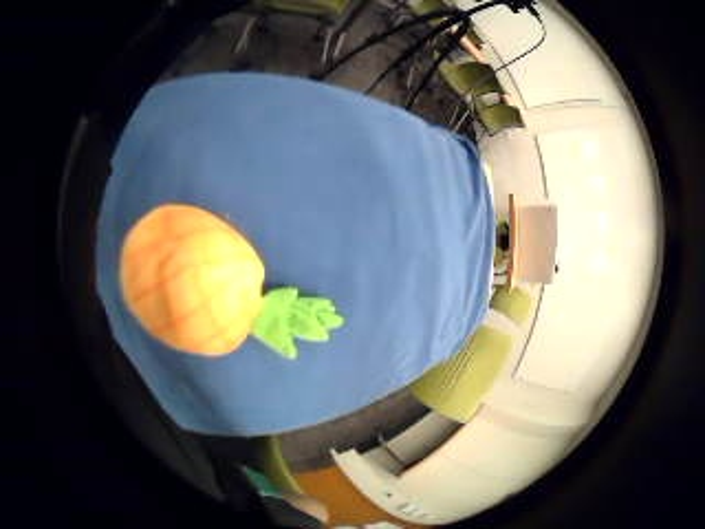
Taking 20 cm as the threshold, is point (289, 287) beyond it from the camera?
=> no
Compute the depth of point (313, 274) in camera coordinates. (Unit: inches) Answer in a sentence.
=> Point (313, 274) appears at a camera distance of 5.9 in.
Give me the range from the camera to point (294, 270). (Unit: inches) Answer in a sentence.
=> The distance from the camera to point (294, 270) is 5.6 in.
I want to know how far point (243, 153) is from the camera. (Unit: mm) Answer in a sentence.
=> From where the picture was taken, point (243, 153) is about 110 mm away.
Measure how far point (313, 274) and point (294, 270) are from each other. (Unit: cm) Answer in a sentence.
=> The real-world distance between point (313, 274) and point (294, 270) is approximately 1.9 cm.
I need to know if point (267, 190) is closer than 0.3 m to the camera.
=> yes
